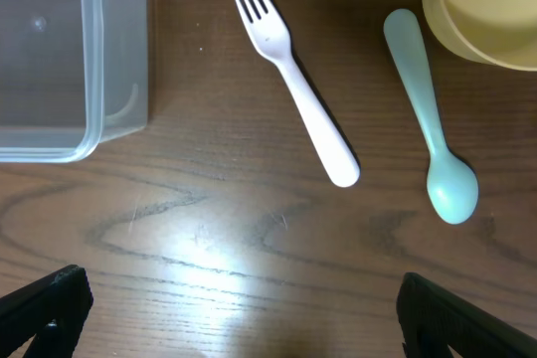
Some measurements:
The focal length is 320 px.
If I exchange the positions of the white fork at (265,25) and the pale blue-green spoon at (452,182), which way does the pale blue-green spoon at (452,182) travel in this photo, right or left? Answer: left
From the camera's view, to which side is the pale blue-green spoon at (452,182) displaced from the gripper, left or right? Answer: right
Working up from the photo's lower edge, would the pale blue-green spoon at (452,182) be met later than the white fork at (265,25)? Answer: no
